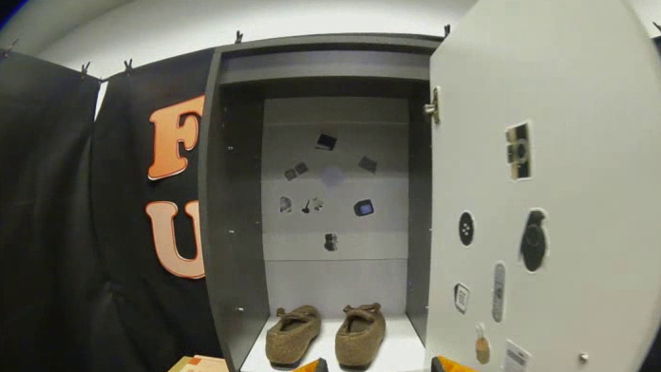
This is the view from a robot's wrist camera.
How far does the camera sit from point column 264, row 266 (centimetres)? A rough figure will do. -> 68
From this vantage point, how far off is the dark grey shoe cabinet at column 232, row 212 (centimetres)? A rough figure will do. -> 51
Distance of point column 289, row 154 from camera < 140 cm? -> yes
Give me the depth of point column 383, row 114. Use centimetres. A rough figure will do. -> 72
From this vantage point, how far off is point column 255, row 32 (centimetres)? A rough figure will do. -> 107
Report the depth difference of point column 122, row 130 with respect to point column 370, row 211. Use centimetres. A rough figure will do. -> 31
